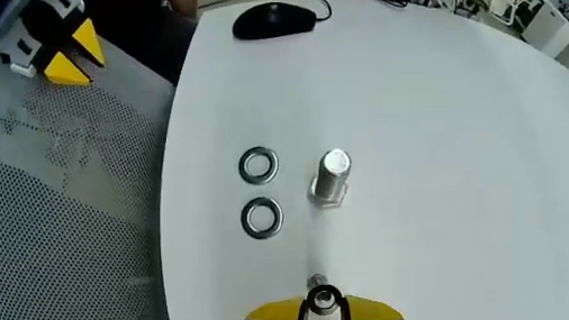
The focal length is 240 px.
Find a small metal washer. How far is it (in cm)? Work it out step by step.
Position in the image: (258, 151)
Edges: (238, 165), (277, 165)
Apparent span = 277 - 238 = 39 px
Physical span: about 3.5 cm
Depth = focal length * physical span / apparent span = 240 * 3.5 / 39 = 21.5 cm
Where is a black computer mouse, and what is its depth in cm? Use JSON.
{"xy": [268, 20], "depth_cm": 23.7}
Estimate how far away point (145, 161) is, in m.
0.217
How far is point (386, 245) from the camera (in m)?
0.192
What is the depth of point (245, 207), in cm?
19.5
